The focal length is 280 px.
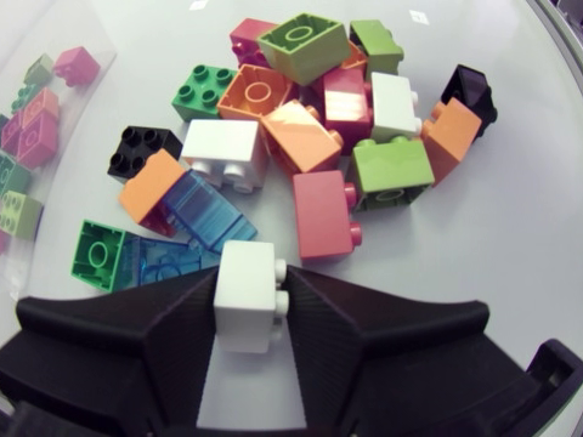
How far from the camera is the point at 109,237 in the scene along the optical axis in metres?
0.116

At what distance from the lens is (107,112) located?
0.522 feet

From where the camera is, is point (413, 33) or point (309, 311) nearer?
point (309, 311)

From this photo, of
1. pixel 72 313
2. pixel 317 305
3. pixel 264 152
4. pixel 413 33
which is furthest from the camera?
pixel 413 33

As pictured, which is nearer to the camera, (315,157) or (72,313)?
(72,313)

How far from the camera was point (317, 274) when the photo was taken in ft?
0.297

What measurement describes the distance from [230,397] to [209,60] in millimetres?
207

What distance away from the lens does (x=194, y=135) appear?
0.363 feet

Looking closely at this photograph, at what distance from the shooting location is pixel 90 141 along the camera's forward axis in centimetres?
15.4

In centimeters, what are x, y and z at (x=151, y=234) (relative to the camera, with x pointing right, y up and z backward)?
(-7.4, -1.0, -13.3)

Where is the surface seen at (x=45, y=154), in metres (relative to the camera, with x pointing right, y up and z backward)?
(-0.173, 0.043, -0.134)

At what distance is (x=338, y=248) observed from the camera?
0.096 meters

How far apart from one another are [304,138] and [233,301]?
6.7 cm

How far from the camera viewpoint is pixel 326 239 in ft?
0.318

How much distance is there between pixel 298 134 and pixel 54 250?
0.174 m

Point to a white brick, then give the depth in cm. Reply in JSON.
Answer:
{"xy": [244, 298], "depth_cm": 8.8}

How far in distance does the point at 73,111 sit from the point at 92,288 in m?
0.138

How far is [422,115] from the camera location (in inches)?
5.60
